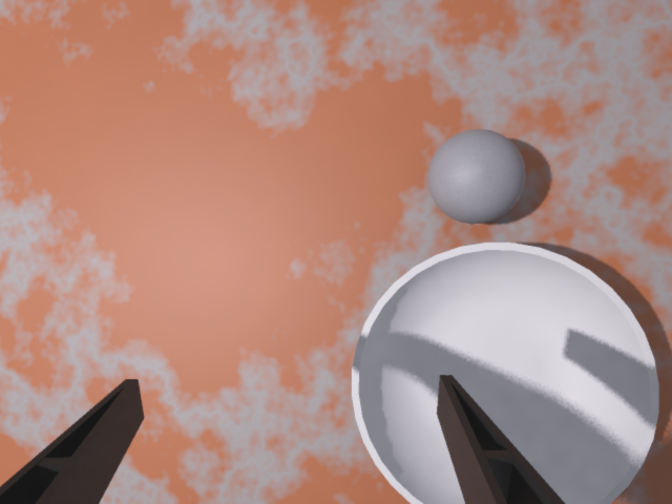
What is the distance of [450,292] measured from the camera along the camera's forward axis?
205 millimetres

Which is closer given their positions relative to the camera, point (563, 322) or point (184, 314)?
point (563, 322)

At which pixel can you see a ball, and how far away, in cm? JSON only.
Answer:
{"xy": [477, 176], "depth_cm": 17.4}

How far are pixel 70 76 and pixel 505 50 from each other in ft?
0.74

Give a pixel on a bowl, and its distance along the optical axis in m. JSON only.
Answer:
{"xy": [515, 364], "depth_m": 0.205}

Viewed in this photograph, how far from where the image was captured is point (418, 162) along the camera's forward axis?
21.7 cm

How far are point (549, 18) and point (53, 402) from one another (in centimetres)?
31.7

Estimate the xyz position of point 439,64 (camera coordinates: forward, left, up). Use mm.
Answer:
(216, -49, 89)

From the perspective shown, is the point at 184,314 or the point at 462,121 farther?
the point at 184,314

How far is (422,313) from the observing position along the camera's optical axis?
0.21 m

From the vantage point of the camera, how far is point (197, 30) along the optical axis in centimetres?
23.5

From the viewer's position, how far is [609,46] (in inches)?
8.03

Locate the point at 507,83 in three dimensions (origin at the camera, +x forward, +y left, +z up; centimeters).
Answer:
(21.1, -8.0, 7.9)

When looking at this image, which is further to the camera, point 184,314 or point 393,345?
point 184,314

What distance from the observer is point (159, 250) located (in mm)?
237

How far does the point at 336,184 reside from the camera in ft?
0.73

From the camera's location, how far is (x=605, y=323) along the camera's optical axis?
184mm

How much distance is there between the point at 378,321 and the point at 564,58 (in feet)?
0.48

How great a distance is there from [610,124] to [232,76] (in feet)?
0.60
